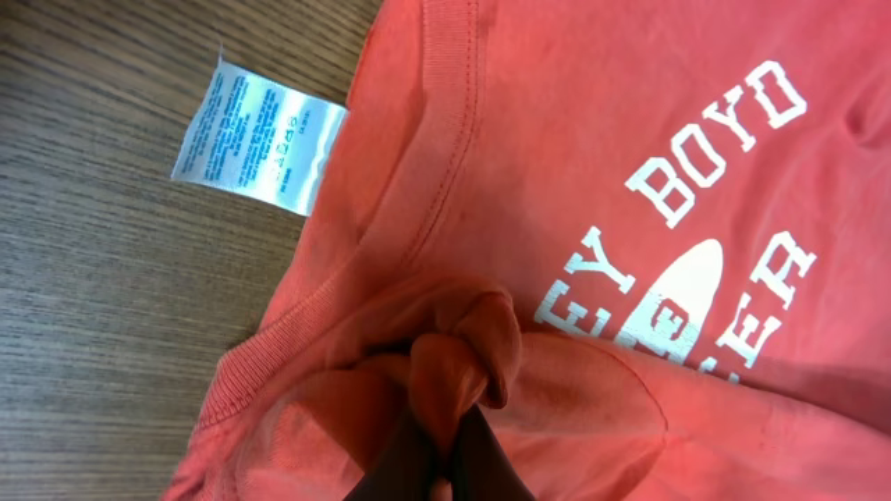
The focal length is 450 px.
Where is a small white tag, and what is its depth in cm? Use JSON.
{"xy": [261, 132], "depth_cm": 12.9}
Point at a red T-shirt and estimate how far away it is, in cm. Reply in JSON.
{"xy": [617, 155], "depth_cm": 18.2}
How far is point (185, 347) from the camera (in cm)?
13.7
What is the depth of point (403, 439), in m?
0.070
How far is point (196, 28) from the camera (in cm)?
11.6
